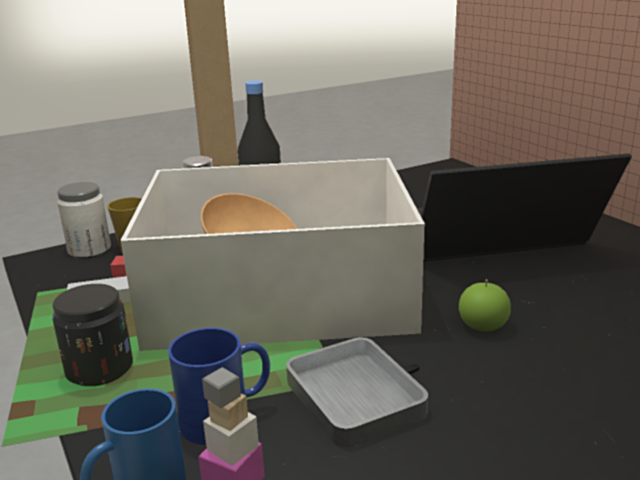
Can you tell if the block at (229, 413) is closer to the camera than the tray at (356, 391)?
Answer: yes
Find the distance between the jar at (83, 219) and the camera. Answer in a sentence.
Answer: It's about 1212 millimetres away.
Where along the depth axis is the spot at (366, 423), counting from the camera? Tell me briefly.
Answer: Maybe 755 millimetres.
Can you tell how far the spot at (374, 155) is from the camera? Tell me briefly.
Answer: Maybe 4153 millimetres.
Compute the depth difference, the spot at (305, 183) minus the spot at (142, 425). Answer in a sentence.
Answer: I'd say 468 millimetres.
